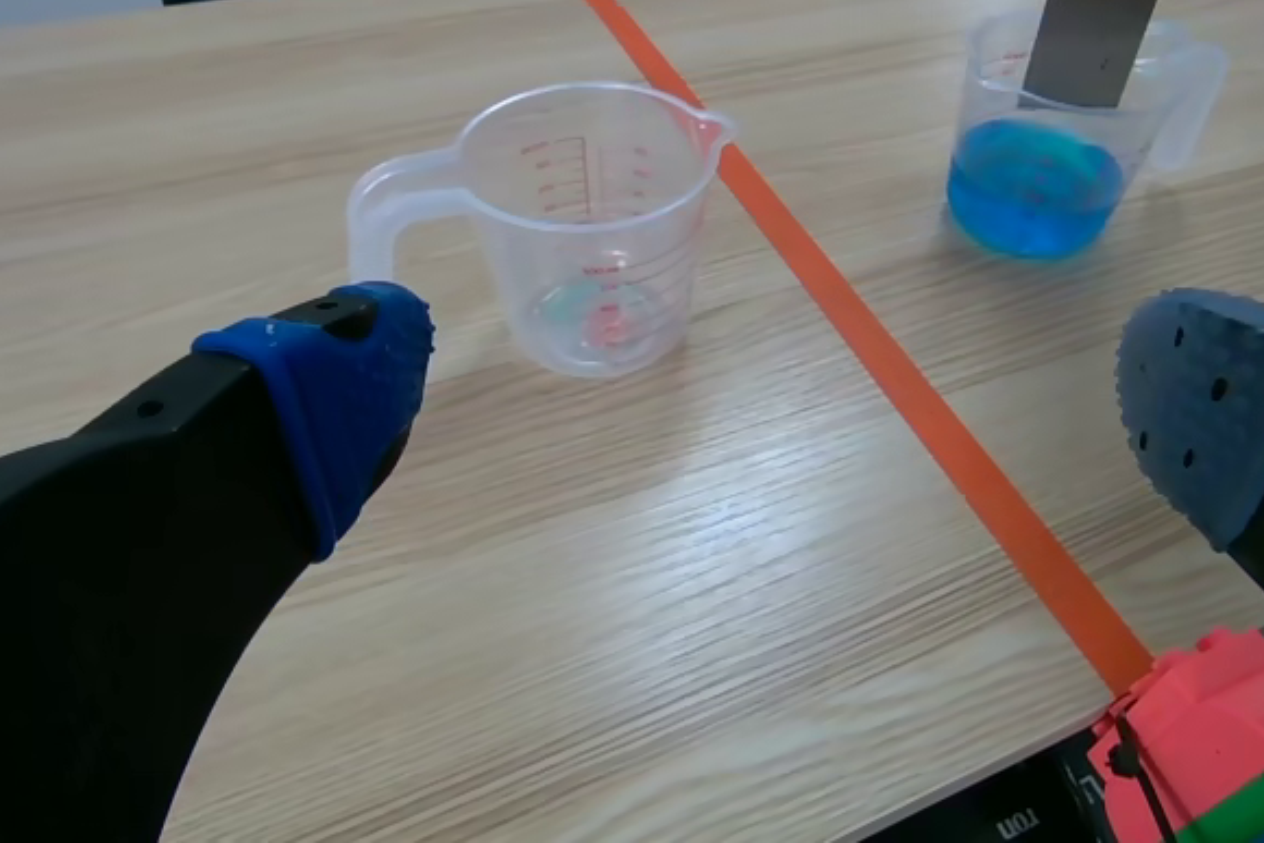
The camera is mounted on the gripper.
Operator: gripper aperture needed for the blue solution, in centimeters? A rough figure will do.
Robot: 7
